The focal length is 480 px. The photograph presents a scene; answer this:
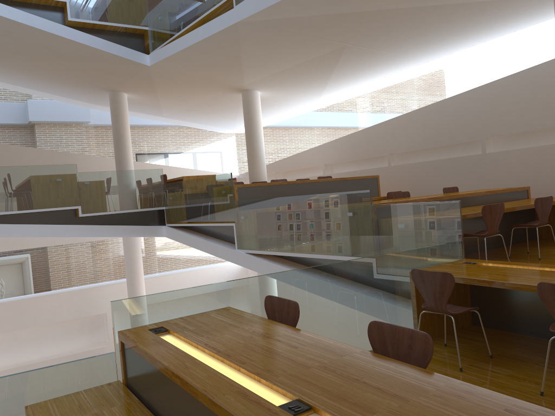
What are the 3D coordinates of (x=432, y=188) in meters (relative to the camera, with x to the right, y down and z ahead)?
(2.98, -0.38, 9.22)

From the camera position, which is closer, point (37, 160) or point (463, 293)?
point (463, 293)

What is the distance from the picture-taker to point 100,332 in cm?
1357

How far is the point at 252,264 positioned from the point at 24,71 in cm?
772

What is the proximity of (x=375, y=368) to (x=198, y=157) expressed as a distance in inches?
538

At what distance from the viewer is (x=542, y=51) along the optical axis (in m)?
7.42

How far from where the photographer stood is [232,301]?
11.1 ft

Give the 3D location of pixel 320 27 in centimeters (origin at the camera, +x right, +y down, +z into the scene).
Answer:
(65, -273, 729)

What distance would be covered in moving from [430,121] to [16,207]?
7.60 meters

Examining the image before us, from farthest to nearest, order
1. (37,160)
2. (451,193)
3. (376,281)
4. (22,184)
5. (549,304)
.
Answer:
(37,160)
(22,184)
(451,193)
(376,281)
(549,304)

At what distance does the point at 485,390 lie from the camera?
5.44 feet

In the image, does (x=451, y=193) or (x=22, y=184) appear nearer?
(x=451, y=193)

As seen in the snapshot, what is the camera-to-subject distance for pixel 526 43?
7.61 metres

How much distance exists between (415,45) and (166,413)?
7510mm

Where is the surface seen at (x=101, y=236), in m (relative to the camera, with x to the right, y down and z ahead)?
(-3.29, 0.53, 8.96)

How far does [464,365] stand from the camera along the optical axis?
346 centimetres

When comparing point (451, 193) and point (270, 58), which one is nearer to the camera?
point (451, 193)

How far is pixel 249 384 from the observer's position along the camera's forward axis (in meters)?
1.96

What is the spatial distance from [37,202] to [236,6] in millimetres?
4787

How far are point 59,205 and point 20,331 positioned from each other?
5811 mm

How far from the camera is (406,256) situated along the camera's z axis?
4.15m

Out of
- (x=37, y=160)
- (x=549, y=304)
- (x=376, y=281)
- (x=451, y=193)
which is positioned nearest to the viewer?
(x=549, y=304)

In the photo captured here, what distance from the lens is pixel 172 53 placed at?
8723 millimetres
